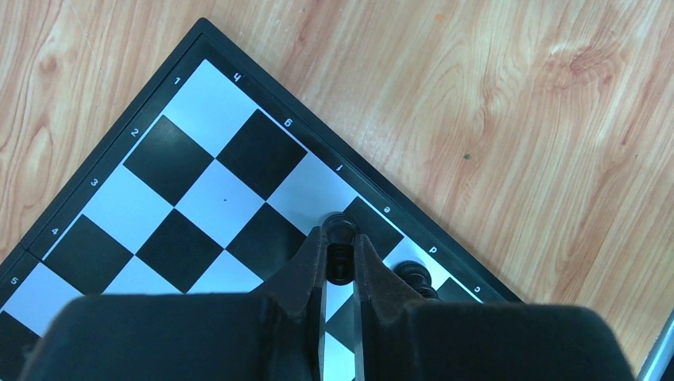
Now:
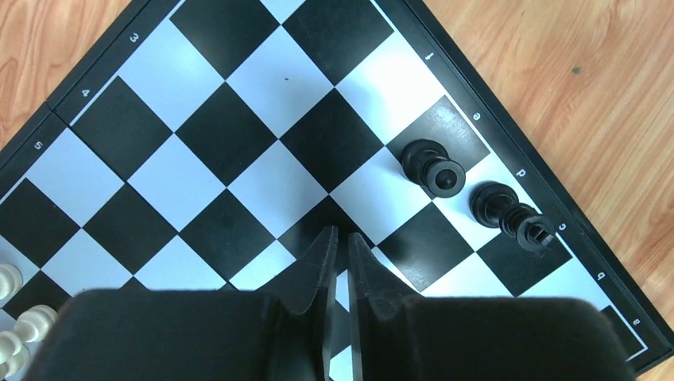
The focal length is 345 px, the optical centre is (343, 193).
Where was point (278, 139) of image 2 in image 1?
[224, 249]
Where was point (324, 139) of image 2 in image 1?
[263, 244]
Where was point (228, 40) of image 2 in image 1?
[173, 175]
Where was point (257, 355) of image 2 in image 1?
on the gripper
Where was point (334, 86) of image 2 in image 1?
[265, 201]
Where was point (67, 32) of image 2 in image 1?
[37, 178]
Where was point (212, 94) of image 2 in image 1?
[164, 220]
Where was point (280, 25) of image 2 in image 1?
[215, 158]
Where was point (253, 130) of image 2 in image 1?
[202, 245]
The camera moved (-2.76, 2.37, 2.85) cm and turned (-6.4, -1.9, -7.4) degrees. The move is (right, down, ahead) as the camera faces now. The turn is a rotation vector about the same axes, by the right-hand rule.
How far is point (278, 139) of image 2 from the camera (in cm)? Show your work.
Match in image 1: (224, 249)
Lens distortion: small
With the camera's turn undone = (224, 249) rotated by (6.4, 1.9, 7.4) degrees = (234, 195)
Shift in y = 195 − 139 = 56 px
Pixels from centre = 195 − 193 = 2 px
Depth = (focal length × move down − pixels from centre × move ahead) ÷ shift = (345 × 2.37 − 2 × 2.85) ÷ 56 = (817.65 − 5.7) ÷ 56 = 811.95 ÷ 56 = 14.5 cm
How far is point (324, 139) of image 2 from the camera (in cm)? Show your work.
Match in image 1: (263, 244)
Lens distortion: small
With the camera's turn undone = (263, 244) rotated by (6.4, 1.9, 7.4) degrees = (272, 195)
Shift in y = 195 − 139 = 56 px
Pixels from centre = 195 − 193 = 2 px
Depth = (focal length × move down − pixels from centre × move ahead) ÷ shift = (345 × 2.37 − 2 × 2.85) ÷ 56 = (817.65 − 5.7) ÷ 56 = 811.95 ÷ 56 = 14.5 cm
